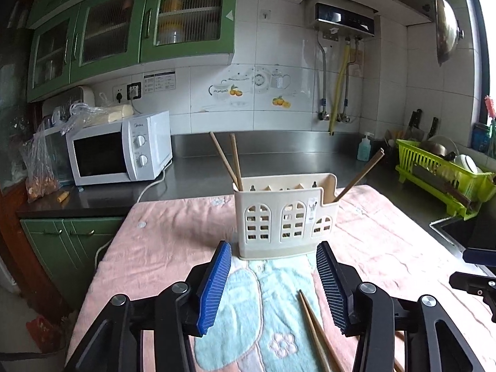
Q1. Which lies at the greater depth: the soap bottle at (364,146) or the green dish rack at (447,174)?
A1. the soap bottle

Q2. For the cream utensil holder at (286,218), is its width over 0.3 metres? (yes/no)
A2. no

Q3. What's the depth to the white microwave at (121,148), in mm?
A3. ~657 millimetres

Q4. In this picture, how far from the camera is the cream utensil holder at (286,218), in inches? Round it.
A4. ~15 inches

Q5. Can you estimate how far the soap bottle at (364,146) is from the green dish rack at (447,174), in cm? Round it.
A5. ~55 centimetres

